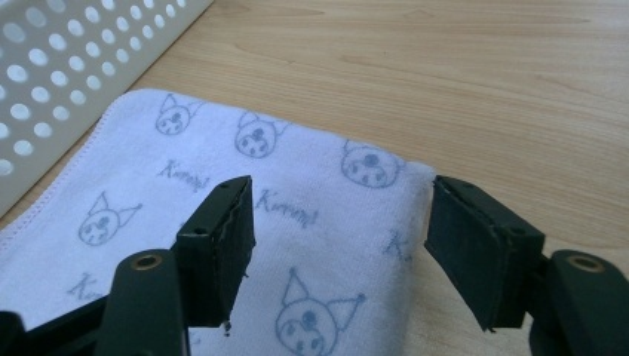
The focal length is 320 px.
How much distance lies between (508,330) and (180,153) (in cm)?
15.0

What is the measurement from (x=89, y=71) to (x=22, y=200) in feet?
0.300

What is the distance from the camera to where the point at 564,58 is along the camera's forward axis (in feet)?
0.596

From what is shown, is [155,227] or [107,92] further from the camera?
[107,92]

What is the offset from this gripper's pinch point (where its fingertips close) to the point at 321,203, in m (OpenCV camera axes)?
(-0.006, 0.003, 0.007)

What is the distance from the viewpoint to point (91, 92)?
218mm

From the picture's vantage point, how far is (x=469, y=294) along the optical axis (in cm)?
7.9

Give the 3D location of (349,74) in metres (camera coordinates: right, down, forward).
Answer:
(0.023, -0.066, 0.208)

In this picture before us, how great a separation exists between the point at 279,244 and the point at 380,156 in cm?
5.0

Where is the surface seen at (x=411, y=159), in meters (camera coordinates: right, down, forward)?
(0.049, -0.009, 0.162)

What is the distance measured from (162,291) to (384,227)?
0.075 metres

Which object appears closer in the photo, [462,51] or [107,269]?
[107,269]

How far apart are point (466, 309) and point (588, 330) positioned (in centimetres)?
7.8

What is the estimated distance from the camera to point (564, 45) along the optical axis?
7.38 inches

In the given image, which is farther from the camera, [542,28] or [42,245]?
[542,28]

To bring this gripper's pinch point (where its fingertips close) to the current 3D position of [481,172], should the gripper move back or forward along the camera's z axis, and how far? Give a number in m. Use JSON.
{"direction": "forward", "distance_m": 0.038}

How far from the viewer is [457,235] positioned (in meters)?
0.084

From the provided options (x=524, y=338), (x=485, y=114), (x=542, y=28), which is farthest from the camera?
(x=542, y=28)

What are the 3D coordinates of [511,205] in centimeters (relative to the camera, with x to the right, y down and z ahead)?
(8.5, 1.2, 13.9)

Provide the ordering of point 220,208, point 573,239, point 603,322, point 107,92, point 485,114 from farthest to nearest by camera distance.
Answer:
1. point 107,92
2. point 485,114
3. point 573,239
4. point 220,208
5. point 603,322

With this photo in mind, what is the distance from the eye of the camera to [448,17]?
0.223 meters

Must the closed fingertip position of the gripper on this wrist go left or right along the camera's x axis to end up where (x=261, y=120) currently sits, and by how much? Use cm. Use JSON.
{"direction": "left", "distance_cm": 3.2}

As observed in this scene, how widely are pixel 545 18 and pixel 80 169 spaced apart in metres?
0.284

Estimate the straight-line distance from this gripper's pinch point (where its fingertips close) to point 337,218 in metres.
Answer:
0.009

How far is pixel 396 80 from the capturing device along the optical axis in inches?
7.72

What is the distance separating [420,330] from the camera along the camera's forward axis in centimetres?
11.9

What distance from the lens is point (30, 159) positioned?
194 mm
